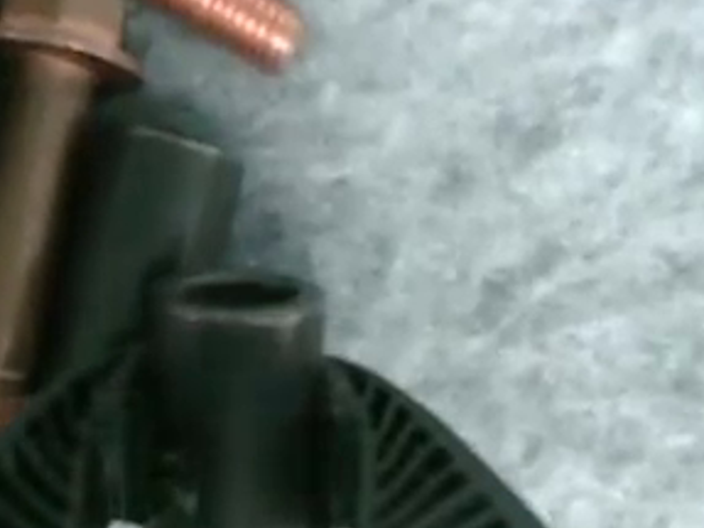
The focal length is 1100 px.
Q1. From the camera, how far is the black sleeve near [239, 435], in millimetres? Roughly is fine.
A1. 112 millimetres

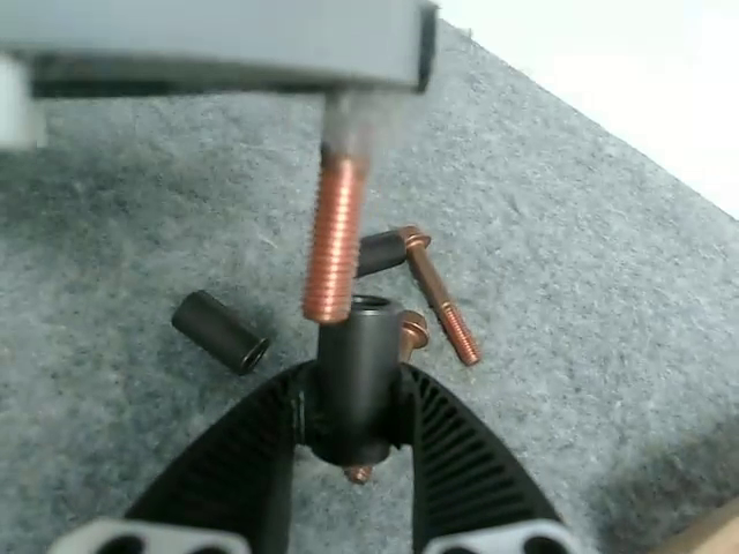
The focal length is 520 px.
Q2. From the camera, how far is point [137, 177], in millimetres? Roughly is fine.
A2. 241 millimetres

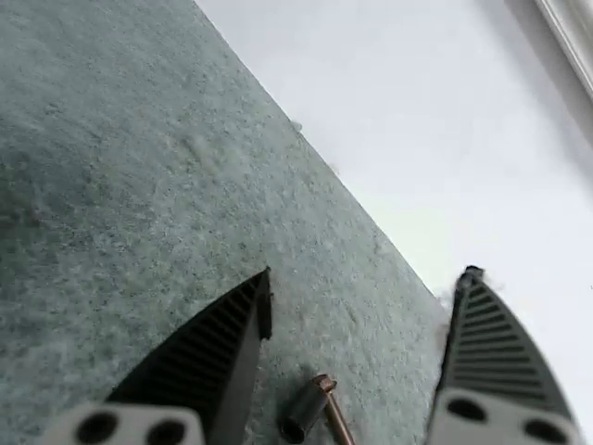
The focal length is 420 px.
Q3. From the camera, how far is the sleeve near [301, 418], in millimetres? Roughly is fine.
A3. 240 millimetres

